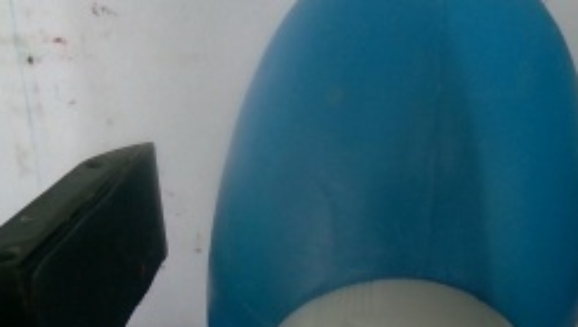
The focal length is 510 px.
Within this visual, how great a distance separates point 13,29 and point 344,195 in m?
0.215

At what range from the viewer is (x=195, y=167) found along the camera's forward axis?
24.5 cm

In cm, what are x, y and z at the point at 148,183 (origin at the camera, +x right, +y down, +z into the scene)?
(-2.5, 0.3, 9.5)

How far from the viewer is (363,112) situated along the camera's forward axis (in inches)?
2.97

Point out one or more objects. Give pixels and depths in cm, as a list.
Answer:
- bottle (403, 169): 7.2 cm

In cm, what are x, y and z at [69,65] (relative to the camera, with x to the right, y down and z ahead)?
(-9.7, -4.4, 23.5)

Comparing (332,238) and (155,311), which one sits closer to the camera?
(332,238)

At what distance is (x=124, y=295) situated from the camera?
0.289 ft

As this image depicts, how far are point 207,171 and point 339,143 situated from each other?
176mm

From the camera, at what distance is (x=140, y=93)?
0.235m

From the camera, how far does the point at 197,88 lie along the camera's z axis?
0.757 feet

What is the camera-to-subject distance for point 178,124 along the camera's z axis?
0.238 metres

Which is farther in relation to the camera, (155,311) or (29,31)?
(155,311)

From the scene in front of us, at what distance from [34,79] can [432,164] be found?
219 millimetres

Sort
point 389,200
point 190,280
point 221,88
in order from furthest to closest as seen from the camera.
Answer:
point 190,280 → point 221,88 → point 389,200

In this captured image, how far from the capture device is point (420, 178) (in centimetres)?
7.2

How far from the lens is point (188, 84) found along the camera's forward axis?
23.1 centimetres

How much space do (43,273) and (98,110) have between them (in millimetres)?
187
